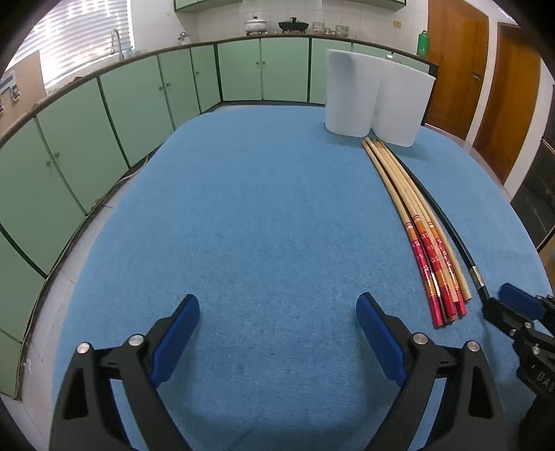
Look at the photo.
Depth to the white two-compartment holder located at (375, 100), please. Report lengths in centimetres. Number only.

21.7

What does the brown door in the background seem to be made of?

Wood

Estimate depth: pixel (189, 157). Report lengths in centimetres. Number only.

23.4

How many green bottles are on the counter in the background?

One green bottle

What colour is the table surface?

The table surface is blue.

